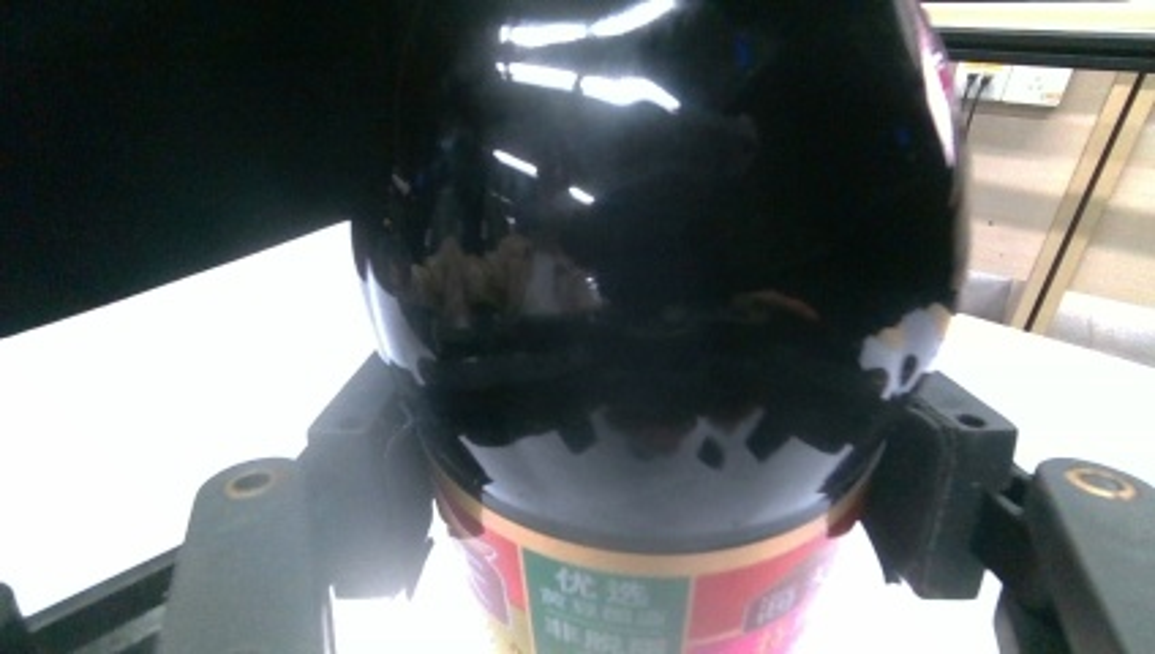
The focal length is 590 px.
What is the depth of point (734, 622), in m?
0.070
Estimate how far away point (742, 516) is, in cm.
5.9
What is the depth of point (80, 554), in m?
0.214
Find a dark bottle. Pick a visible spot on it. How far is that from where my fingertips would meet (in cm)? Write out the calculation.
Where the fingertips would meet: at (623, 361), depth ≈ 11.2 cm
Dark bottle: at (660, 252), depth ≈ 4.6 cm
Ahead = object depth − fingertip depth = 4.6 − 11.2 = -6.6 cm
Right of the fingertips ≈ -0.2 cm
Down from the fingertips ≈ -1.2 cm
Straight-line distance = √(ahead² + right² + down²) = √((-6.6)² + (-0.2)² + (-1.2)²) = 6.7 cm
